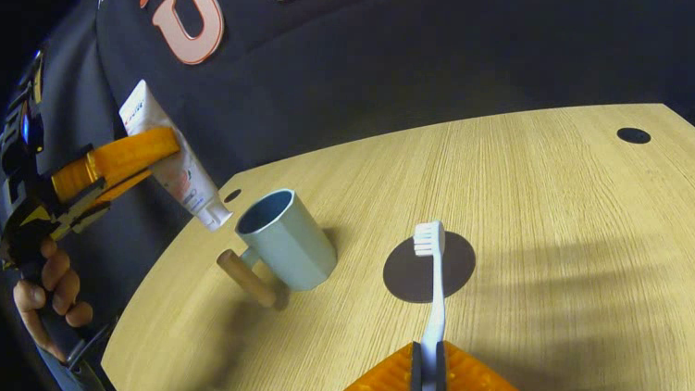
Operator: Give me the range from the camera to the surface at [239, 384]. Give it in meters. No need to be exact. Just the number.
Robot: 0.21
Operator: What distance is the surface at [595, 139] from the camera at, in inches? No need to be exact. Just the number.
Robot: 11
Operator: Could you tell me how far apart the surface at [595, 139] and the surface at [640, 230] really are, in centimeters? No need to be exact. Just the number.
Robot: 19
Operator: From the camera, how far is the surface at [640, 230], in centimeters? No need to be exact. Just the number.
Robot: 16
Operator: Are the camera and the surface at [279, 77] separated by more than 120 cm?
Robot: No.
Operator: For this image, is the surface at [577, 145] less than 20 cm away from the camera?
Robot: No.
